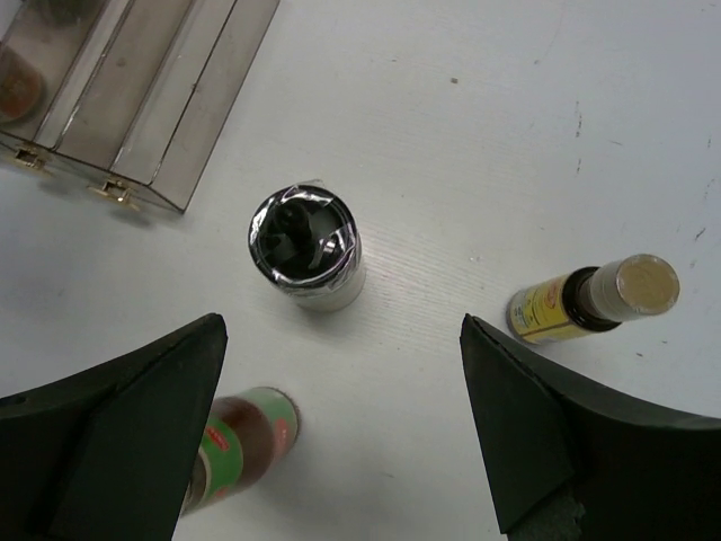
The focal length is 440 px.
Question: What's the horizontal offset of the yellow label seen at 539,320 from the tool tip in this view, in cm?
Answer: right: 11.8 cm

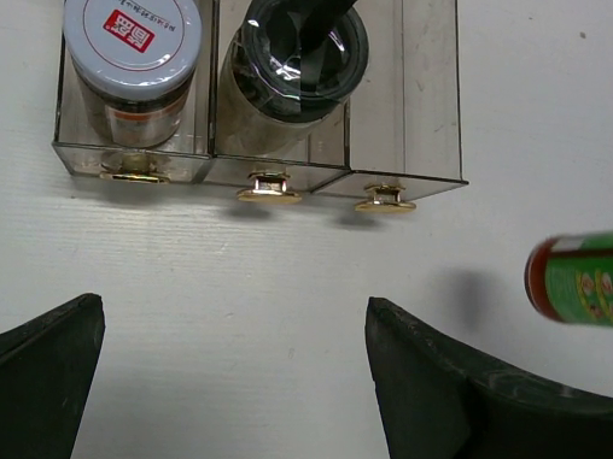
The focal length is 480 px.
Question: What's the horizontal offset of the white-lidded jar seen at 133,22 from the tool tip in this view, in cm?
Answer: left: 4.7 cm

